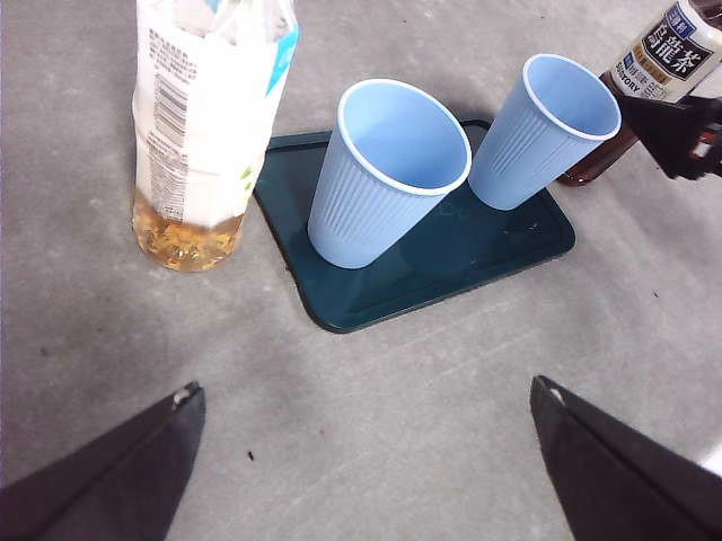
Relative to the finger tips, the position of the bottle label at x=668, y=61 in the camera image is higher.
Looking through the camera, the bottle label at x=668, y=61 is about 0.393 metres away.
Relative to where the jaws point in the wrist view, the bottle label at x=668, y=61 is 0.084 metres up.
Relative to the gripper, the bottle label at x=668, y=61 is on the right.
